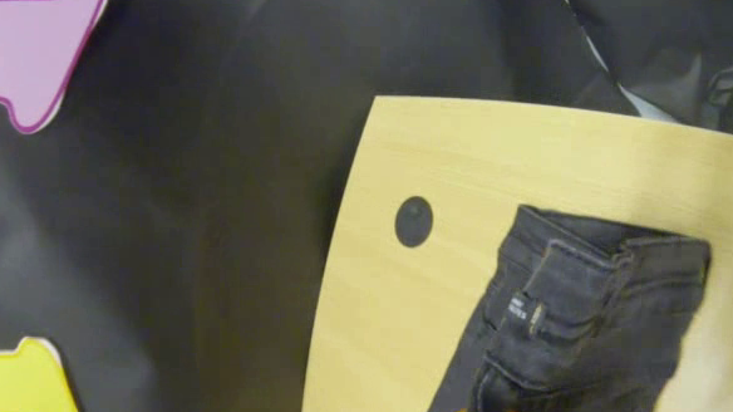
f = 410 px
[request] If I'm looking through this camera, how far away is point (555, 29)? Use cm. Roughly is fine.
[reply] Around 60 cm
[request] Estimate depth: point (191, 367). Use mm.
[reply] Around 430 mm
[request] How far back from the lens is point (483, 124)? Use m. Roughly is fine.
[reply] Around 0.37 m
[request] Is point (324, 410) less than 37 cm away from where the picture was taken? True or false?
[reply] False
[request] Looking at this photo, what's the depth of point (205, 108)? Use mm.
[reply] Around 393 mm
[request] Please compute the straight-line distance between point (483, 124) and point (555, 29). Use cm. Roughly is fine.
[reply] Around 41 cm
